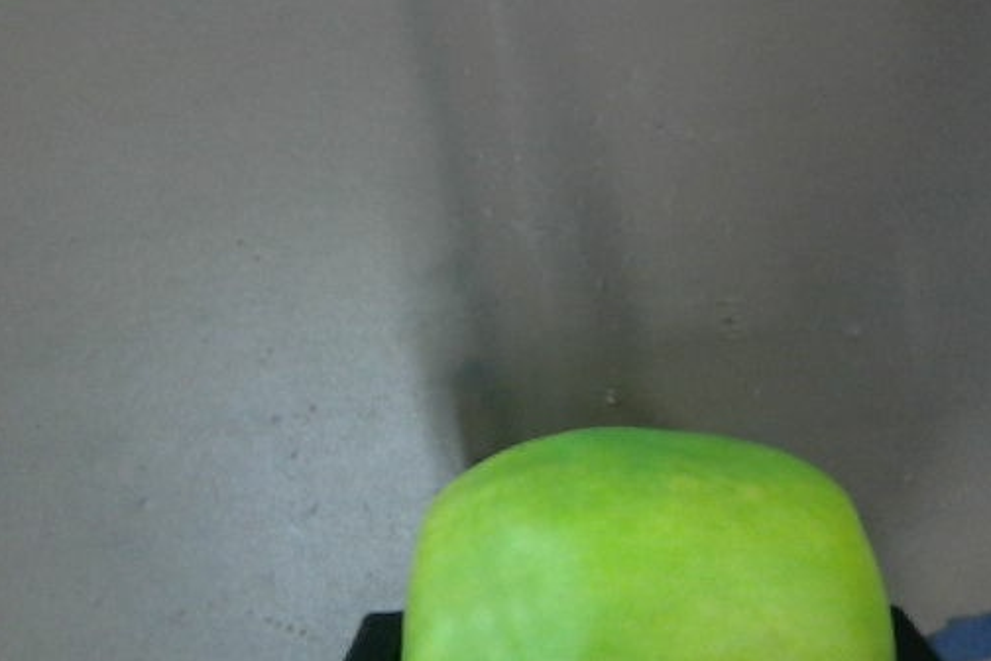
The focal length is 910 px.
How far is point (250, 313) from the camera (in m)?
0.171
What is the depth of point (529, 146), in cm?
16.4
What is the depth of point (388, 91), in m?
0.163
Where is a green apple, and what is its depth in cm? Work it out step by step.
Position in the image: (647, 608)
Endpoints: (408, 607), (887, 607)
Size in pixels = 887 - 408 = 479 px
True size ~ 6.6 cm
Depth = focal length * true size / size in pixels = 910 * 6.6 / 479 = 12.5 cm
